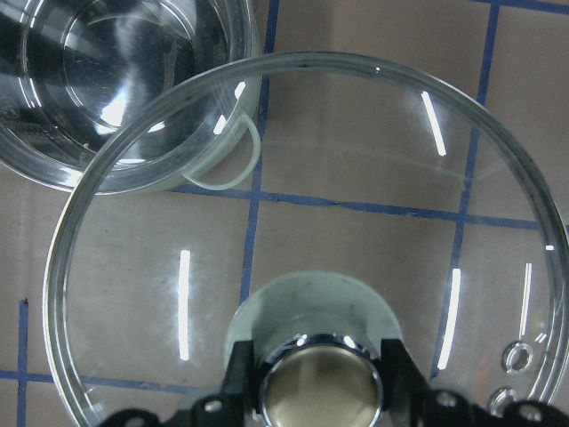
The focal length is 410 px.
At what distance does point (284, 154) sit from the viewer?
1.484 ft

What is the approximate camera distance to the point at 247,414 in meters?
0.128

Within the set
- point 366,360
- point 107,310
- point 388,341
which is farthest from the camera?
point 107,310

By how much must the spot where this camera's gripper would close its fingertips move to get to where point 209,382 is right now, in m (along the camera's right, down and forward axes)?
(-0.099, 0.134, 0.311)

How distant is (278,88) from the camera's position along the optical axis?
1.452 feet

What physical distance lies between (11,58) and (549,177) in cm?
56.3

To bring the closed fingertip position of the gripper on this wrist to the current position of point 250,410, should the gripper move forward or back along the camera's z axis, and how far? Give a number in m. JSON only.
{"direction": "back", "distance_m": 0.028}

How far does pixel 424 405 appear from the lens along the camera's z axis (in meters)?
0.109

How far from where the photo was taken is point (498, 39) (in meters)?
0.444

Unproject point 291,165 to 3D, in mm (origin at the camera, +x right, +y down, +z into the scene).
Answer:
(5, -53, 454)

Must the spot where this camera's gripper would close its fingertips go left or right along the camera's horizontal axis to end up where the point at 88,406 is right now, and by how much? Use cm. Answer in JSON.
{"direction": "left", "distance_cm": 10.2}

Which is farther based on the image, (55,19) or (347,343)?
(55,19)

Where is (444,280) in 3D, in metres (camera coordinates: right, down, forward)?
(0.183, 0.078, 0.478)

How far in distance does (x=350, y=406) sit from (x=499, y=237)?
410 millimetres

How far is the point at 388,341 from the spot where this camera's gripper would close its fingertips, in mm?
30

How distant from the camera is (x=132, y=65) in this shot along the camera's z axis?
1.314ft

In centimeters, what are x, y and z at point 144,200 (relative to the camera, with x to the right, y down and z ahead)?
(-15.5, -1.4, 45.3)

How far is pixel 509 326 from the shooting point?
48.5 cm

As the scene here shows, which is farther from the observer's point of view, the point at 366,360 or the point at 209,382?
the point at 209,382

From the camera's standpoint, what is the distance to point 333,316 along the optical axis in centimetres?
14.7

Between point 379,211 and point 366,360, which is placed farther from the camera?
point 379,211

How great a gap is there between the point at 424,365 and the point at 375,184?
0.223 meters

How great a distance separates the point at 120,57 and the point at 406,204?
33.3cm

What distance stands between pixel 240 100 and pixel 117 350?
1.047ft

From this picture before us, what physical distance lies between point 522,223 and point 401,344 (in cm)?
39.7

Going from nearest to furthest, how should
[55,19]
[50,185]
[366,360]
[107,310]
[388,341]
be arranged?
[366,360], [388,341], [50,185], [55,19], [107,310]

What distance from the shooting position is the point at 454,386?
488 millimetres
